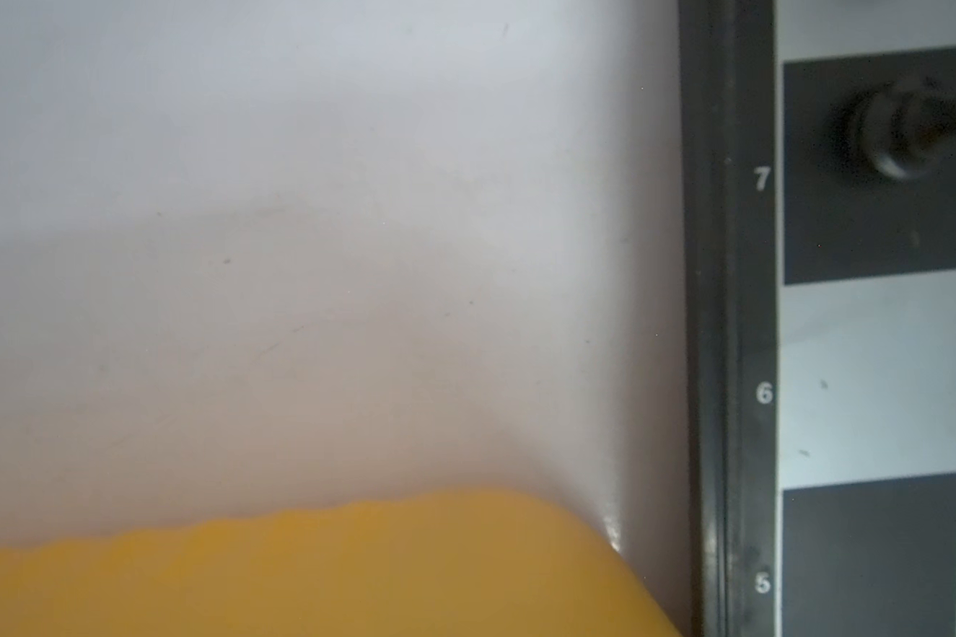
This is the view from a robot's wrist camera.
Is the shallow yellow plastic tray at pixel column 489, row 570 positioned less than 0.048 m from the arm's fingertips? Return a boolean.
true

